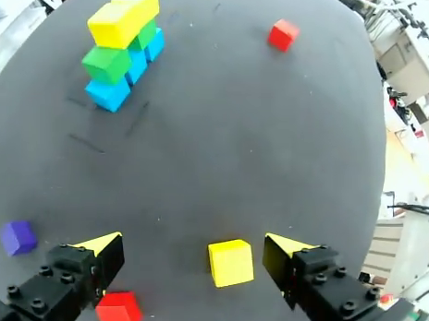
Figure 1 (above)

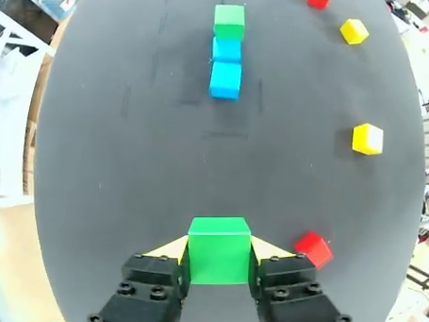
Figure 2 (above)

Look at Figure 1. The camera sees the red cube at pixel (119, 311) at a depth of 4 inches.
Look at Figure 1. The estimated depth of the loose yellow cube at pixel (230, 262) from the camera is 5 inches.
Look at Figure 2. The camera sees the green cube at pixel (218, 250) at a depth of 4 inches.
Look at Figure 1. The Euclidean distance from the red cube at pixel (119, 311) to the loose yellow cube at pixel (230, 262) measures 4 inches.
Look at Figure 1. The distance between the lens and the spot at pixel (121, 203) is 6 inches.
